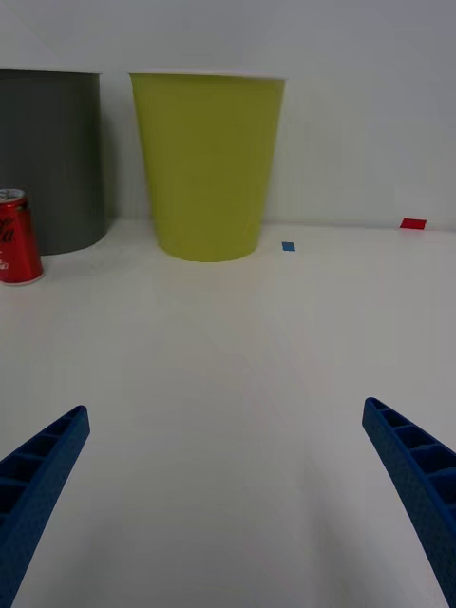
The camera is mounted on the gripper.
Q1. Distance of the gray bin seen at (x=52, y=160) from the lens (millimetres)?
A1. 470

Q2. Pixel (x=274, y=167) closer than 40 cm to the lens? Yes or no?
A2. No

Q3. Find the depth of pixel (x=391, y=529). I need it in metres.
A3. 0.220

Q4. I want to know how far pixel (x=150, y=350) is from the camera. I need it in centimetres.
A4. 35.7

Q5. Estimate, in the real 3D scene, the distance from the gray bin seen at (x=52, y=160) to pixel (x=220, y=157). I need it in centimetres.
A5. 21.5

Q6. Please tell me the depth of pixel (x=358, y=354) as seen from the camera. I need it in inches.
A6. 14.3

